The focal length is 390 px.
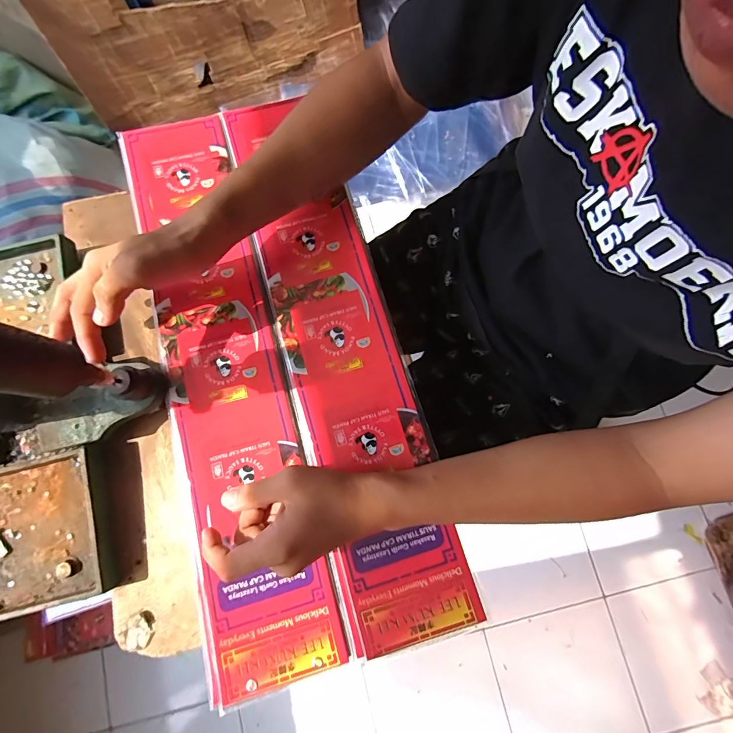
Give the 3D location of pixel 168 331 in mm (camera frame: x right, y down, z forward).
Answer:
(-199, -35, 396)

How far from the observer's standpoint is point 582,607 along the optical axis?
3.403 feet

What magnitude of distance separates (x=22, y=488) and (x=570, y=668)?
1.275m

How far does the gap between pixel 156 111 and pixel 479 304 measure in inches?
50.46

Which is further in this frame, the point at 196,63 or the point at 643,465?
the point at 196,63

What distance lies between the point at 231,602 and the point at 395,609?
14.3 cm

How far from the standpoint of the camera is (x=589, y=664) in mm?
1034

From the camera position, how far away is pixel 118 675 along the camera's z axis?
1.142 meters

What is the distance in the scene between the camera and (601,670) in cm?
103.8

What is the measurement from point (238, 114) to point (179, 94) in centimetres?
101.1

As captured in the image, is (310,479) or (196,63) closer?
(310,479)

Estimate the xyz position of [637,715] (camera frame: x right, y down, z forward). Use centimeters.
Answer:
(71.7, 92.2, 103.8)

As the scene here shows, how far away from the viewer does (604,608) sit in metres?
1.043

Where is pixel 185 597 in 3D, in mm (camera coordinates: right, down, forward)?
(-168, 215, 366)

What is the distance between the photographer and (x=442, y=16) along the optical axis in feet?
0.972

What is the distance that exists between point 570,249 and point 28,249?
0.537m

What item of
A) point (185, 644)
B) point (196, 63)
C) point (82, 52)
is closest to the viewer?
point (185, 644)

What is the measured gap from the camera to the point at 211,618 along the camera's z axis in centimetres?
34.3

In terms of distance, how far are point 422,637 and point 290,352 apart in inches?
11.04

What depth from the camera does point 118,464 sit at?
39.9 cm

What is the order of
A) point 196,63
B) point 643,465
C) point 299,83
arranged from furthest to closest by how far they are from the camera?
point 299,83
point 196,63
point 643,465

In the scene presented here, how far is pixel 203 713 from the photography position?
105.0 centimetres

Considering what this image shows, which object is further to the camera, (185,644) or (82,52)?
(82,52)
